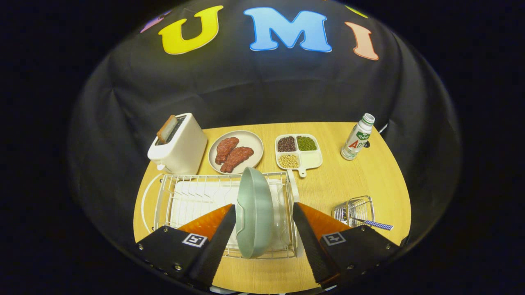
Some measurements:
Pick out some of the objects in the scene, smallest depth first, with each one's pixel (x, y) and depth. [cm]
1. metal wire basket: [361, 207], 28.9 cm
2. white bottle: [359, 136], 31.9 cm
3. white toaster: [182, 153], 33.3 cm
4. white divided tray: [192, 200], 34.1 cm
5. white wire dish rack: [181, 199], 34.1 cm
6. white divided tray: [307, 159], 41.6 cm
7. red meat steak: [238, 155], 43.5 cm
8. red meat steak: [227, 145], 46.8 cm

